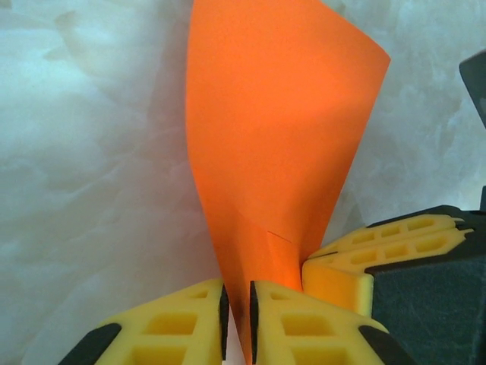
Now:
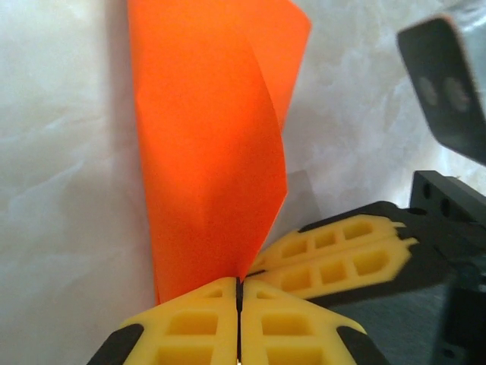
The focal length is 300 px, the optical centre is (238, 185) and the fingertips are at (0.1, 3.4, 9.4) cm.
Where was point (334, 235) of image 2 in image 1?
[399, 228]
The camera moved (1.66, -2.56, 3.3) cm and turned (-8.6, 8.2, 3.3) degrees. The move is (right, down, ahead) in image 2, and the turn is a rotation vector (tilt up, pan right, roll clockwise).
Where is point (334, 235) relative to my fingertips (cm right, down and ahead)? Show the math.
In image 1: (399, 228)
Lens distortion: small
With the camera's turn undone = (399, 228) rotated by (8.6, -8.2, -3.3) degrees = (347, 174)
Disparity in y = 174 - 235 = -61 px
Pixels from centre = 174 - 185 = -11 px
Depth = (focal length * move down - pixels from centre * move ahead) / disparity = (300 * (-2.56) - (-11) * 3.3) / (-61) = (-768 - (-36.3)) / (-61) = -731.7 / (-61) = 12.0 cm
Right of the camera = (x - centre x) * depth / focal length = (334 - 238) * 12.0 / 300 = 3.8 cm
Down from the camera = (y - centre y) * depth / focal length = (235 - 185) * 12.0 / 300 = 2.0 cm
From the fingertips = (right, down, depth) - fingertips = (3.8, 2.0, 12.0) - (0.1, 3.4, 9.4) = (3.7, -1.4, 2.6) cm
Would the fingertips close on that exact spot? no
